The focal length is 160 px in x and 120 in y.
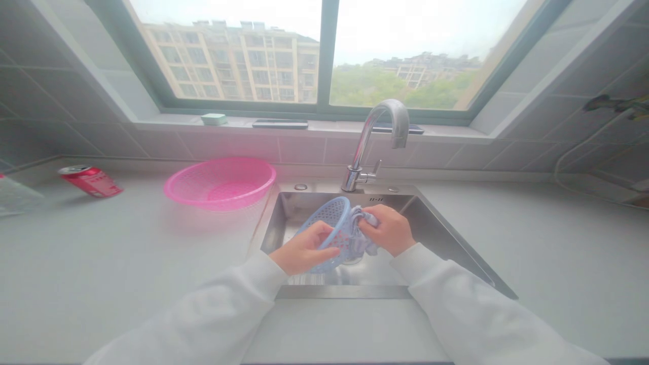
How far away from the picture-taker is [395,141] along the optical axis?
0.249 metres

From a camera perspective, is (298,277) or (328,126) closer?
(298,277)

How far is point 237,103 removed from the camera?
57.6cm

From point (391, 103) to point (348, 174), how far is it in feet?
0.879

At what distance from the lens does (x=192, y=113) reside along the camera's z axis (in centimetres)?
55.8

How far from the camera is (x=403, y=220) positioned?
0.302 meters

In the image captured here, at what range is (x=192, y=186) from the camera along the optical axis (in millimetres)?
485

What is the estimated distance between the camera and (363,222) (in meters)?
0.308

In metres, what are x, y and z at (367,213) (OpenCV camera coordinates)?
(0.096, 0.077, 0.305)

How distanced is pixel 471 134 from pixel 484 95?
18.5 cm

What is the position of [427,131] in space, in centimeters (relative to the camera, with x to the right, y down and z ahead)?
(36.7, -22.8, 53.6)

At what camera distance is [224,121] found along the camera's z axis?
48.8cm

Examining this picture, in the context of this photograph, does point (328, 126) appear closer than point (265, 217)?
No

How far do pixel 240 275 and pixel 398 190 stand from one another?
20.42 inches

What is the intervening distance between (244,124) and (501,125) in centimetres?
79.6

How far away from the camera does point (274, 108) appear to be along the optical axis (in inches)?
22.39

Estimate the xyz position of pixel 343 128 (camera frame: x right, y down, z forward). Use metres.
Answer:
(0.084, -0.227, 0.509)

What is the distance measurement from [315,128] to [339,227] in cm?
40.4

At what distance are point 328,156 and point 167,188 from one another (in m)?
0.456

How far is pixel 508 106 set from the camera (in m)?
0.475
